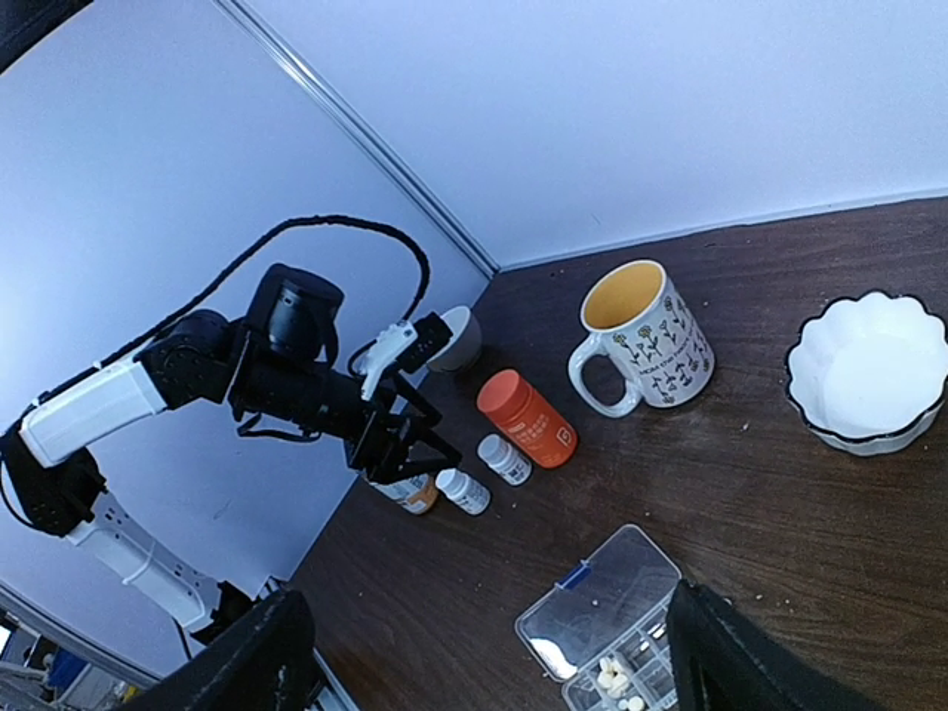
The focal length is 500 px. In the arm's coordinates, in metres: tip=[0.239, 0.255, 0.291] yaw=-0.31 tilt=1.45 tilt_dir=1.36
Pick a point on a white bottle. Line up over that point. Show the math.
White bottle: at (498, 452)
Spot straight below the gripper: below the image
Offset right in the image ≈ -0.158 m
Offset up in the image ≈ 0.329 m
Image right, in the arm's axes = (cos(yaw), sin(yaw)) = (cos(-0.31), sin(-0.31)) = (0.952, -0.305)
Image up, in the arm's axes = (-sin(yaw), cos(yaw)) = (0.305, 0.952)
Move = offset right * image right + offset up * image up = -0.158 * (0.952, -0.305) + 0.329 * (0.305, 0.952) = (-0.050, 0.361) m
New position = tip + move = (0.239, 0.255) + (-0.050, 0.361) = (0.189, 0.616) m
Length of the move = sqrt((-0.050)^2 + 0.361^2) = 0.364 m
Lined up before moving (within 0.02 m)? 0.364 >= 0.02, so no
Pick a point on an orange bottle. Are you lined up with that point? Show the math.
Orange bottle: at (508, 399)
Spot straight below the gripper: below the image
Offset right in the image ≈ -0.103 m
Offset up in the image ≈ 0.320 m
Image right, in the arm's axes = (cos(yaw), sin(yaw)) = (cos(-0.31), sin(-0.31)) = (0.952, -0.305)
Image up, in the arm's axes = (-sin(yaw), cos(yaw)) = (0.305, 0.952)
Move = offset right * image right + offset up * image up = -0.103 * (0.952, -0.305) + 0.320 * (0.305, 0.952) = (0.000, 0.336) m
New position = tip + move = (0.239, 0.255) + (0.000, 0.336) = (0.239, 0.591) m
Length of the move = sqrt(0.000^2 + 0.336^2) = 0.336 m
Lined up (within 0.02 m)? 0.336 >= 0.02, so no
